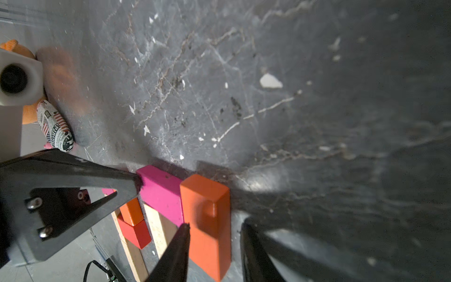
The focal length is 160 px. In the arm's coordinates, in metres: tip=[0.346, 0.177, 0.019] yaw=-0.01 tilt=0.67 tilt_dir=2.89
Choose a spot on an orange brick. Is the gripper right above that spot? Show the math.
Orange brick: at (207, 207)
Going straight down, the gripper lands at: (218, 231)
Gap right in the picture ~ -0.005 m
Gap up in the picture ~ 0.016 m
Picture right, in the arm's axes = (cos(yaw), sin(yaw)) = (cos(-0.01), sin(-0.01)) = (1.000, -0.010)
Picture up, in the arm's axes = (-sin(yaw), cos(yaw)) = (0.010, 1.000)
Move = gap right * picture right + gap up * picture up = -0.005 * (1.000, -0.010) + 0.016 * (0.010, 1.000) = (-0.005, 0.016) m
Target = tip + move = (0.346, 0.177) + (-0.005, 0.016) = (0.341, 0.193) m
Length of the move = sqrt((-0.005)**2 + 0.016**2) = 0.017 m
Lined up (within 0.02 m)? 0.017 < 0.02, so yes
